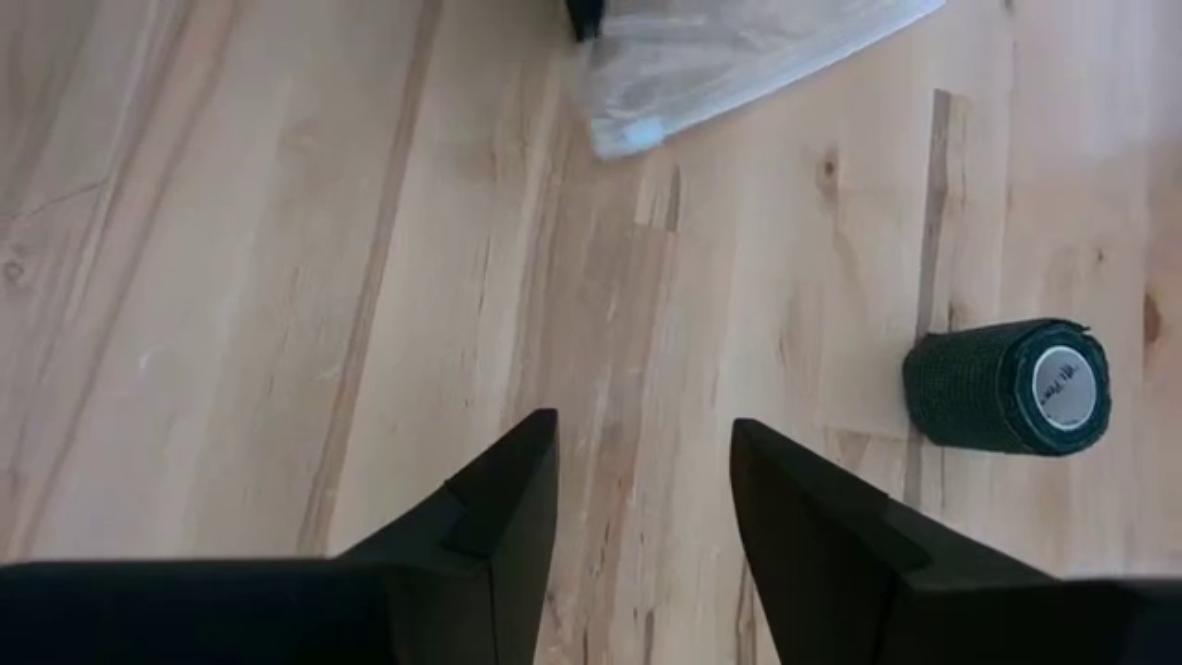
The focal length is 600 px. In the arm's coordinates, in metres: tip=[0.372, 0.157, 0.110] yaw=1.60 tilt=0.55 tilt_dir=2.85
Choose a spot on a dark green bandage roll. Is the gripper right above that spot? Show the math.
Dark green bandage roll: pixel (1009, 386)
Going straight down, the gripper lands at: (563, 435)
Error right in the image ≈ 0.153 m
Error up in the image ≈ 0.018 m
Image right, in the arm's axes = (cos(yaw), sin(yaw)) = (cos(1.60), sin(1.60)) = (-0.029, 1.000)
Image up, in the arm's axes = (-sin(yaw), cos(yaw)) = (-1.000, -0.029)
Move = error right × image right + error up × image up = 0.153 × (-0.029, 1.000) + 0.018 × (-1.000, -0.029) = (-0.022, 0.152) m
New position = tip + move = (0.372, 0.157) + (-0.022, 0.152) = (0.350, 0.309) m
Length of the move = √((-0.022)² + 0.152²) = 0.154 m
Lined up (within 0.02 m)? 0.154 ≥ 0.02, so no
